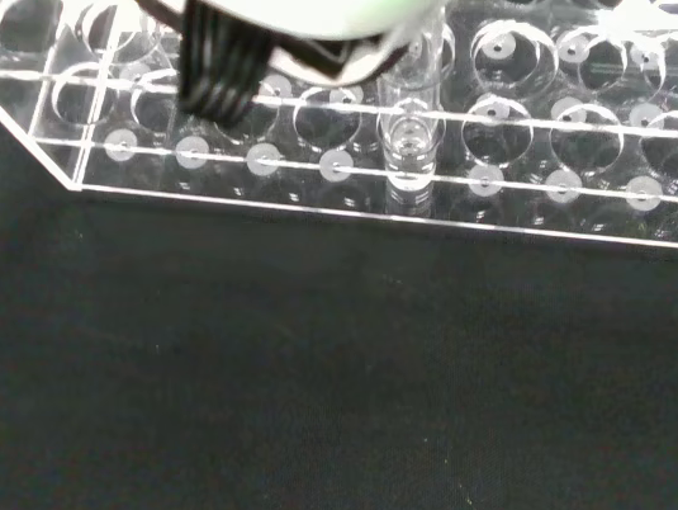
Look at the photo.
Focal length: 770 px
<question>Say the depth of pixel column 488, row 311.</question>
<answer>Seen from the camera, pixel column 488, row 311 lies at a depth of 23.6 cm.</answer>
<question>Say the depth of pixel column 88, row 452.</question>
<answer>Seen from the camera, pixel column 88, row 452 lies at a depth of 23.3 cm.</answer>
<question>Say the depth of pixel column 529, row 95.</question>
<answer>Seen from the camera, pixel column 529, row 95 lies at a depth of 24.8 cm.</answer>
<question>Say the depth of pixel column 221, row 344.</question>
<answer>Seen from the camera, pixel column 221, row 344 lies at a depth of 24.0 cm.</answer>
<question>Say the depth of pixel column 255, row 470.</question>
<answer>Seen from the camera, pixel column 255, row 470 lies at a depth of 22.7 cm.</answer>
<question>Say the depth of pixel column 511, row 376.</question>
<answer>Seen from the camera, pixel column 511, row 376 lies at a depth of 22.9 cm.</answer>
